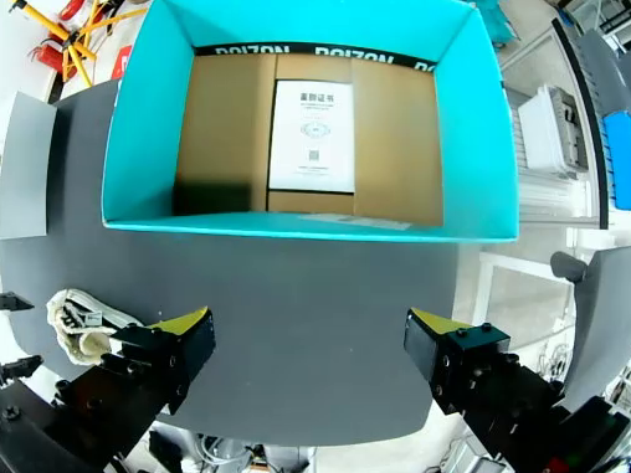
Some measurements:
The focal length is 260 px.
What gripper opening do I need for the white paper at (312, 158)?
11.1 centimeters
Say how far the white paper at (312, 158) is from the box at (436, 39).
25.0 centimeters
